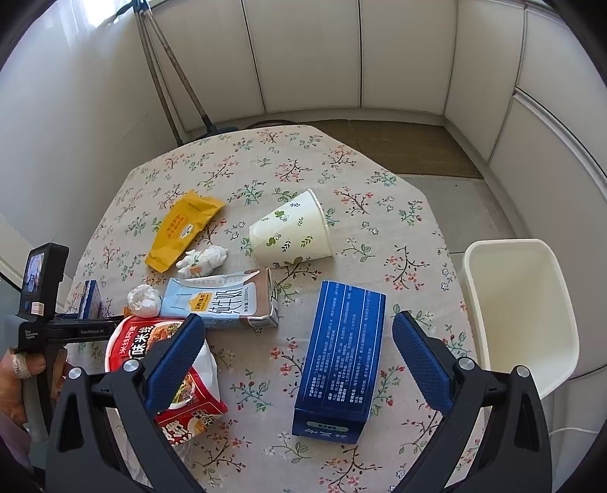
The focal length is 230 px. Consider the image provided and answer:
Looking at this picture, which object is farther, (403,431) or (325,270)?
(325,270)

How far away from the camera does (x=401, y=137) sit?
818 mm

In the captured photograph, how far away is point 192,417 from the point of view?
13.3 cm

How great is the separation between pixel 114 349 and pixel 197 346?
121 millimetres

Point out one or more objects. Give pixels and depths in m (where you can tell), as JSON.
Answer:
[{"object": "floral tablecloth", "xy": [265, 159], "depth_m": 0.358}, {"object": "white bin", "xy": [523, 314]}, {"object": "yellow wrapper", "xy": [182, 227], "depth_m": 0.295}, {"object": "red noodle cup", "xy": [134, 340], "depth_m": 0.151}, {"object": "paper cup", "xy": [292, 231], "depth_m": 0.235}, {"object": "box", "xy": [90, 299]}]

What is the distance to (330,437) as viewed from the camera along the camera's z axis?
14.2 centimetres

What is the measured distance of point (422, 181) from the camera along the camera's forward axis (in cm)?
66.7

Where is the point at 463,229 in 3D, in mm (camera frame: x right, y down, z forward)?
(479, -63, 555)

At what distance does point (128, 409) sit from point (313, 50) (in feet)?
3.200

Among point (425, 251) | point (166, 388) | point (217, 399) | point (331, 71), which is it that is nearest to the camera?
point (166, 388)

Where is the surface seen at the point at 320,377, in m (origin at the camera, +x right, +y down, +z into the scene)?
(0.016, 0.093, 0.155)

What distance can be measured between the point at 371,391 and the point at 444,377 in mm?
102

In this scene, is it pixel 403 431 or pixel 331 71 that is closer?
pixel 403 431

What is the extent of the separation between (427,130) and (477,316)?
0.983m

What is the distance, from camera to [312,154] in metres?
0.363

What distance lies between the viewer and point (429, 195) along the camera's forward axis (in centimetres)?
63.5

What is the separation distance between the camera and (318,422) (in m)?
0.141

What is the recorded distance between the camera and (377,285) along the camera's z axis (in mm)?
230
